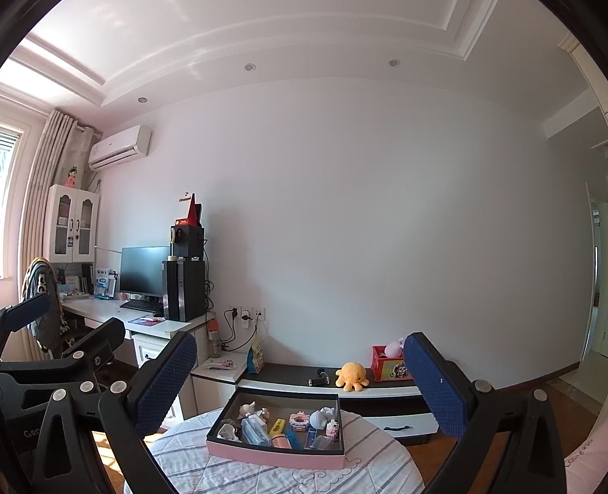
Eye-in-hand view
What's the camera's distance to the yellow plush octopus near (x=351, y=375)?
I'd estimate 1.230 m.
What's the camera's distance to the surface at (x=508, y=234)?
I'd estimate 1.449 m.
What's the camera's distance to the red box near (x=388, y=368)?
I'd estimate 1.285 m.
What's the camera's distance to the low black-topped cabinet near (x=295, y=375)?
I'd estimate 1.381 m.
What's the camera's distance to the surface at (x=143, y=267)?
I'd estimate 1.558 m.
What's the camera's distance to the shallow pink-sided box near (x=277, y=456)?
I'd estimate 0.348 m.
